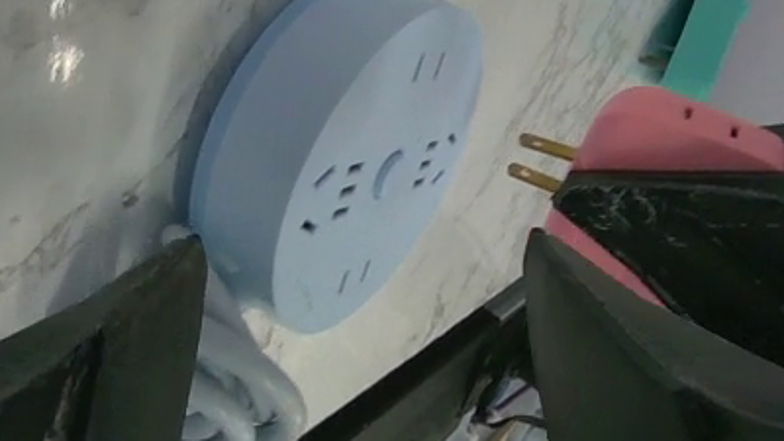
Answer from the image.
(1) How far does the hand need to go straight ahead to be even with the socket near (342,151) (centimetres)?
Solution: In the pointing direction, the distance still to close between the jaws and the socket near (342,151) is 4 centimetres.
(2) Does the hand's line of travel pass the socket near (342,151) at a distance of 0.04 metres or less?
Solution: Yep.
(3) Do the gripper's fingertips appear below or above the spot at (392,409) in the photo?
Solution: In the photo, the gripper's fingertips are above the spot at (392,409).
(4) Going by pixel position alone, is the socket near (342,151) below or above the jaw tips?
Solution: The socket near (342,151) appears above the jaw tips in the image.
